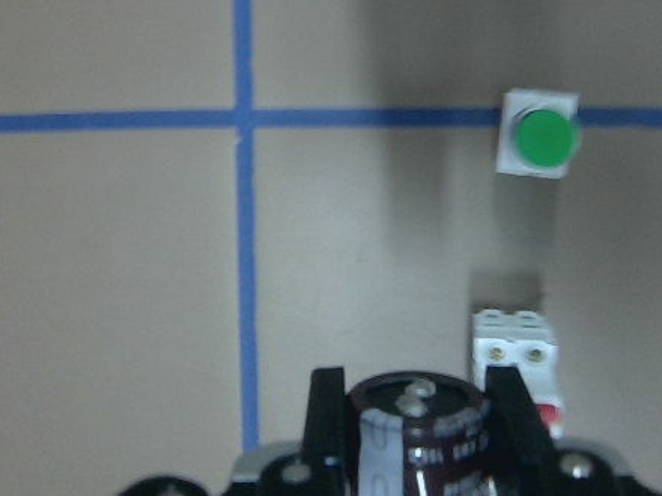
[request] Should a rope on the white breaker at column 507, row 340 be pulled rightwards to centre it in the frame?
[reply] no
[request] Is a small leftward camera yaw a good way to centre the green-capped push button at column 543, row 134?
[reply] no
